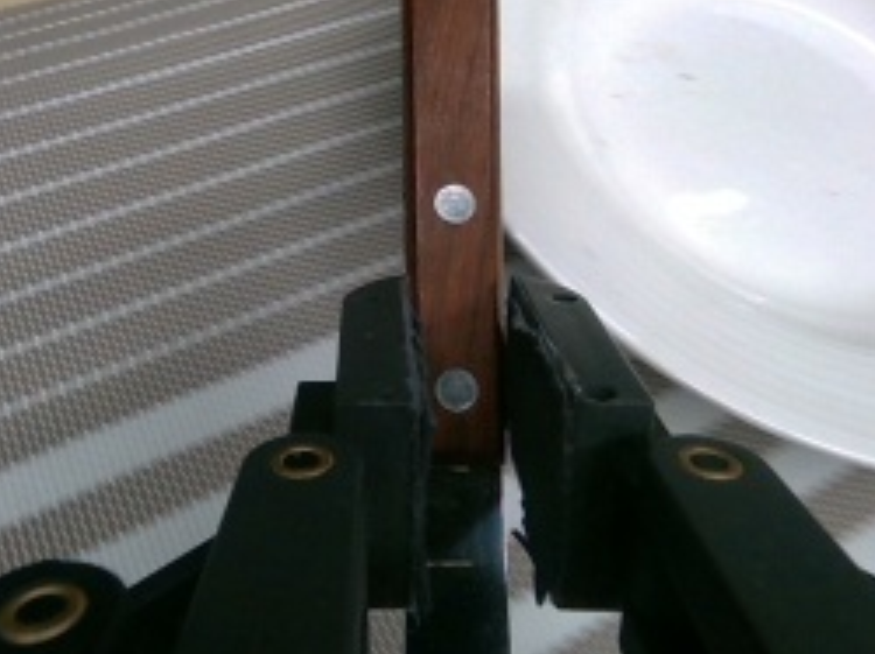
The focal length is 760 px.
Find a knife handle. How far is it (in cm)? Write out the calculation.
Pixel: (449, 40)
Edges: (406, 172), (493, 170)
Size in pixels = sqrt((493 - 406)^2 + (172 - 170)^2) = 87 px
True size: about 1.1 cm
Depth = focal length * true size / size in pixels = 760 * 1.1 / 87 = 9.6 cm
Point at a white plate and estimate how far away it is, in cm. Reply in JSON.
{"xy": [817, 61], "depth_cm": 22.3}
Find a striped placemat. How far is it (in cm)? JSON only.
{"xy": [110, 152], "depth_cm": 18.9}
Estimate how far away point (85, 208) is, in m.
0.181
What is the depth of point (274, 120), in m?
0.199
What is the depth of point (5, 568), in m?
0.145
